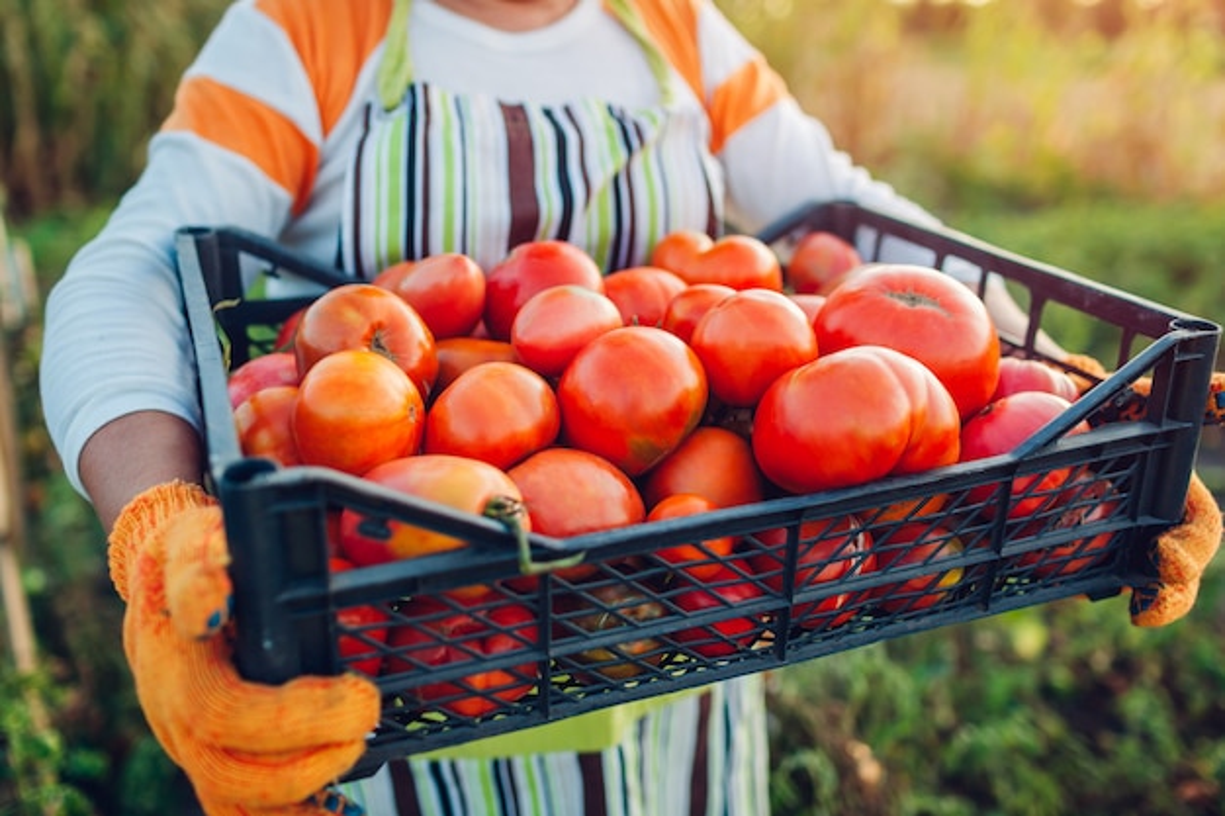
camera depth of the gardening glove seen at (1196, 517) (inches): 37.5
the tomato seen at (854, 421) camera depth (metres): 0.852
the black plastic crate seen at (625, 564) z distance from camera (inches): 33.2
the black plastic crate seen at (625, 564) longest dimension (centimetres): 48.8
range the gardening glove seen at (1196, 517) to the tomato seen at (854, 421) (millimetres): 238
